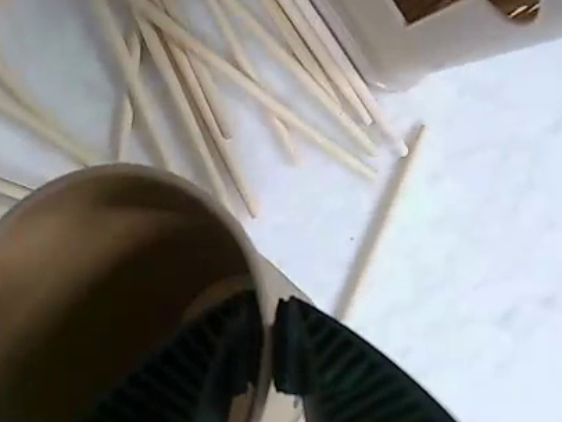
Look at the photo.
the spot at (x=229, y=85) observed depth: 27.3 cm.
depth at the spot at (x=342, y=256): 28.8 cm.
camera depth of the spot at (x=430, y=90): 29.5 cm.
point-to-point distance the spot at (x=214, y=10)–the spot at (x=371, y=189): 10.4 cm.
